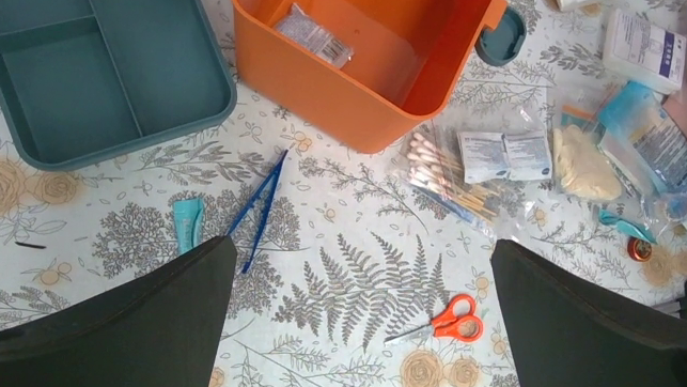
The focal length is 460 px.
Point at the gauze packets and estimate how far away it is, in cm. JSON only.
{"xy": [502, 155], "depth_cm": 44.1}
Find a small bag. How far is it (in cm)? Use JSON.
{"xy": [314, 35], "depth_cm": 40.6}
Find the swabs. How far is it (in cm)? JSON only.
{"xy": [439, 180], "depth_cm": 42.0}
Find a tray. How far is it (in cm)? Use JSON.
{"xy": [56, 99], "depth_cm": 34.9}
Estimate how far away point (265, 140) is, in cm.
39.2
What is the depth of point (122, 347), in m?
0.082
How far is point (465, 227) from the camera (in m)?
0.432
